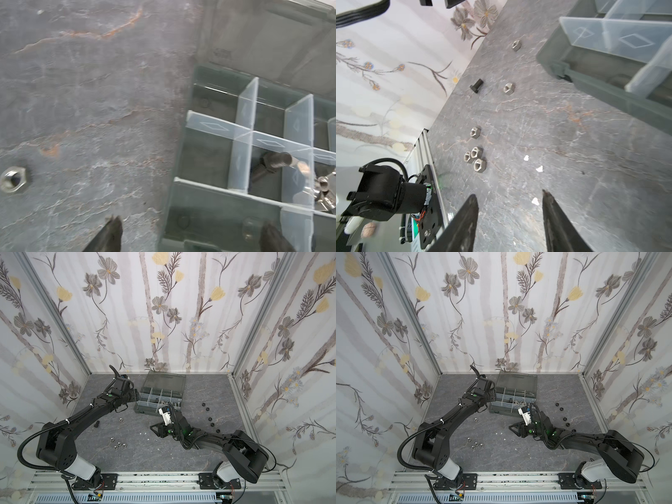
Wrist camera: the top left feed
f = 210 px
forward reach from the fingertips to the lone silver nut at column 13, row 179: 10.7 centimetres.
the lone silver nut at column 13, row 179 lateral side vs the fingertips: Left.
